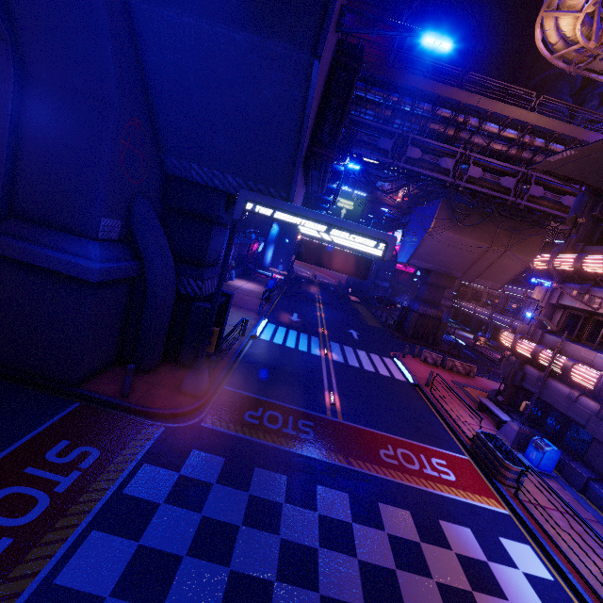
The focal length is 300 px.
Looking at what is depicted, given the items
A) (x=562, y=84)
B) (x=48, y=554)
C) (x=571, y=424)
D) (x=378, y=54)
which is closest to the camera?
(x=48, y=554)

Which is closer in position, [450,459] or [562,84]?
[450,459]

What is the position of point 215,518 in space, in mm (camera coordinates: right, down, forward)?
(-1929, 4859, 6746)

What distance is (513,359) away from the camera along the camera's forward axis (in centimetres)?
1752

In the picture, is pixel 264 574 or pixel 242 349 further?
pixel 242 349

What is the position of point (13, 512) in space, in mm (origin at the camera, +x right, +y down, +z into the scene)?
(-5452, 3989, 5711)

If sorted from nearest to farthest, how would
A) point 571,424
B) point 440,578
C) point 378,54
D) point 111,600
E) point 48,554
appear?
point 111,600 < point 48,554 < point 440,578 < point 571,424 < point 378,54

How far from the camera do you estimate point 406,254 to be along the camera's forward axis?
3175 cm

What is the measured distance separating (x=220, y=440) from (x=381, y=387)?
10.4 meters

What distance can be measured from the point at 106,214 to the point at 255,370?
8788mm

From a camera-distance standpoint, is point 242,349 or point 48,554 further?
point 242,349

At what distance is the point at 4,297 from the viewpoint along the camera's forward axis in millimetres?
8820

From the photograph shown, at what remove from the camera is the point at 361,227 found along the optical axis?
9.71 m

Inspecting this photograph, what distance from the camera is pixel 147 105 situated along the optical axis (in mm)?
9398

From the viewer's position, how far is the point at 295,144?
31.0 ft

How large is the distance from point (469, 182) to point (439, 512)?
23.5 meters

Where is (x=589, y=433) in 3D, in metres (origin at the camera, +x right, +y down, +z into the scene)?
(12.34, 5.68, 12.93)

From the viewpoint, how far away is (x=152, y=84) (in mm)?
8992

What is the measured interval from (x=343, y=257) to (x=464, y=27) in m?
86.7

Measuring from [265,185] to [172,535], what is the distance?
10.2 m

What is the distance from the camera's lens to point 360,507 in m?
8.27

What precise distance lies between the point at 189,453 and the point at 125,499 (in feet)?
6.28

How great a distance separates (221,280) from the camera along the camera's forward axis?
10211mm
